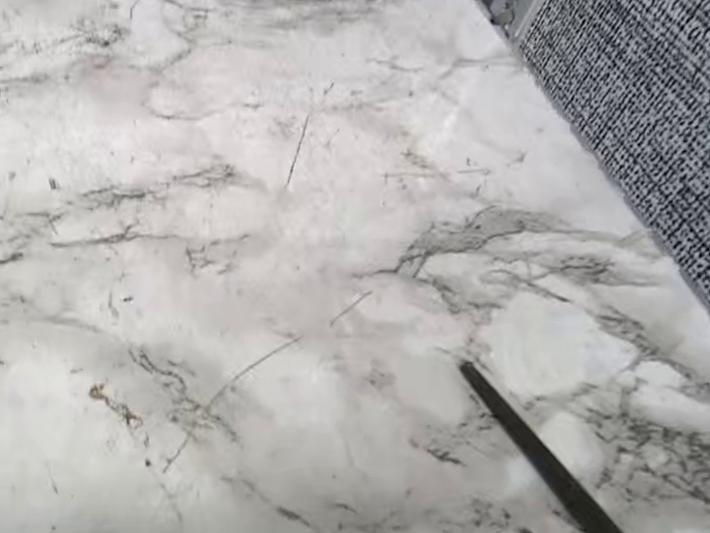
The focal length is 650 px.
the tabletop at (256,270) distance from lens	235 millimetres
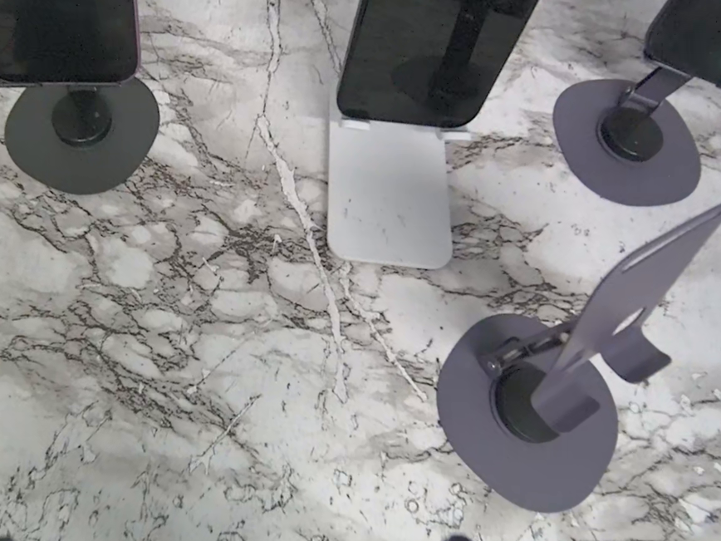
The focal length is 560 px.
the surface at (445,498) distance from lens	275 millimetres
